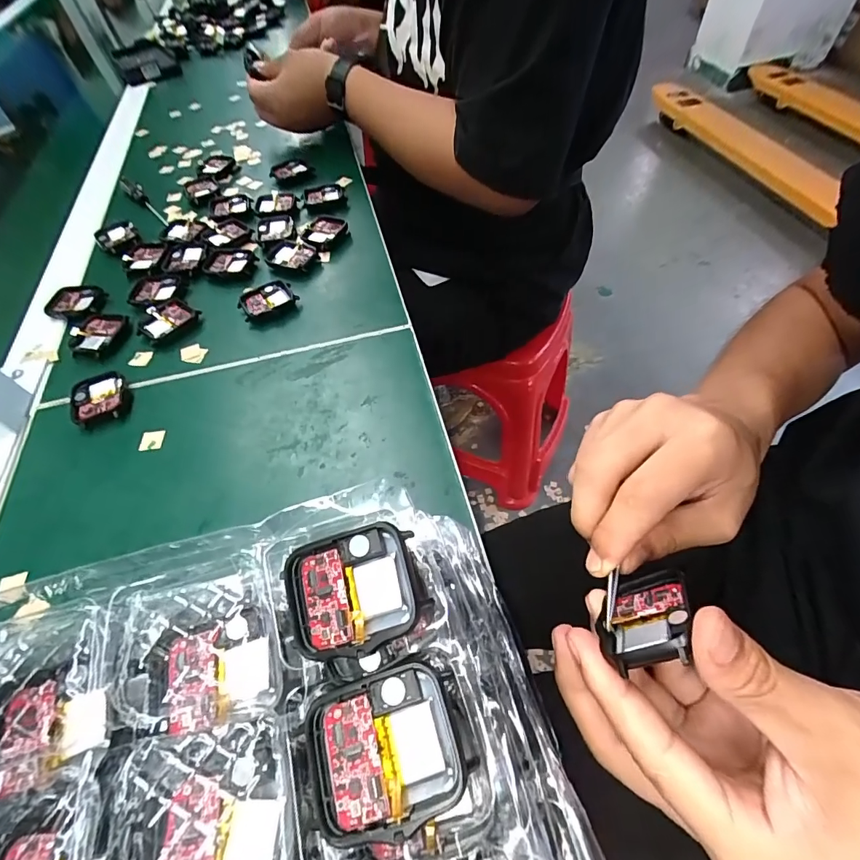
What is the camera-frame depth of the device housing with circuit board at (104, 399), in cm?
32.4
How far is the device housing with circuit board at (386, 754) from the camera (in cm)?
12.6
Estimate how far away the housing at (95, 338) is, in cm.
36.4
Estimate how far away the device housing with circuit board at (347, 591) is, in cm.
14.6
